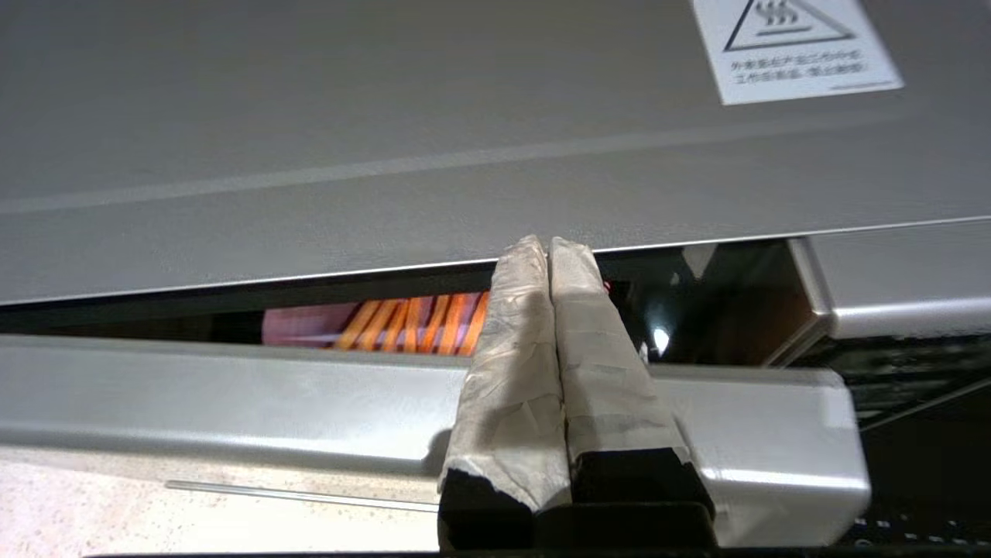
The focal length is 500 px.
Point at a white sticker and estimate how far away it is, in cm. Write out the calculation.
Pixel: (796, 49)
Edges: (708, 52), (879, 37)
Apparent span = sqrt((879 - 708)^2 + (52 - 37)^2) = 172 px
Actual span: about 6.6 cm
Distance = focal length * actual span / apparent span = 500 * 6.6 / 172 = 19.2 cm
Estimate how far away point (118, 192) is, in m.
0.20
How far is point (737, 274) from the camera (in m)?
0.17
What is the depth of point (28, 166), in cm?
21.0
